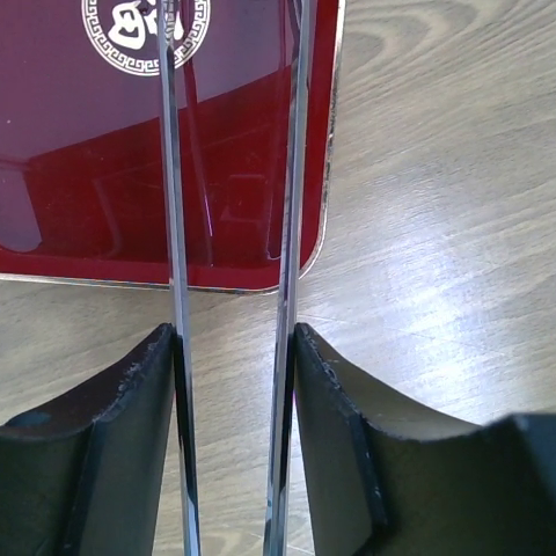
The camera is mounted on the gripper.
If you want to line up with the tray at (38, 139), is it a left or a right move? left
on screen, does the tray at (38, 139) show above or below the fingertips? above
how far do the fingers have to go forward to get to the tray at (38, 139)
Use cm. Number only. 9.8
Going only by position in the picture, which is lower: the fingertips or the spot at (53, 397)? the spot at (53, 397)
